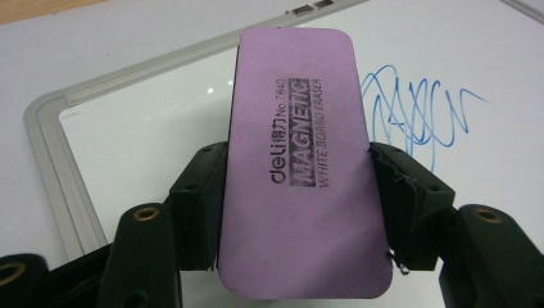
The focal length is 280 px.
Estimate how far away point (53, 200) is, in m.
0.148
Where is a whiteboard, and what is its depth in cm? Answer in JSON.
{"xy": [450, 54], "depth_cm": 24.3}
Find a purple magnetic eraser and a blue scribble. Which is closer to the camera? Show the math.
Purple magnetic eraser: at (304, 247), depth ≈ 7.7 cm
Blue scribble: at (420, 114), depth ≈ 20.1 cm
Comparison: 7.7 < 20.1
Closer to the camera: purple magnetic eraser
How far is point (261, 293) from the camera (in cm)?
7.4
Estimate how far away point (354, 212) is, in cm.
8.1
